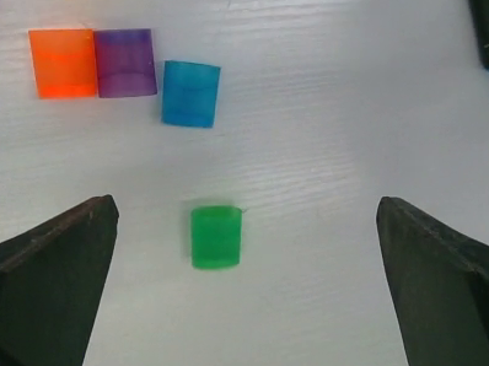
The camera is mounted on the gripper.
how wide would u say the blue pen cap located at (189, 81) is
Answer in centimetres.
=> Around 2.5 centimeters, I'd say.
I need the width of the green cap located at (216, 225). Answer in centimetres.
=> 2.5 centimeters wide.
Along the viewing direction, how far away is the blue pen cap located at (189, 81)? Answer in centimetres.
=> The depth is 22.6 centimeters.
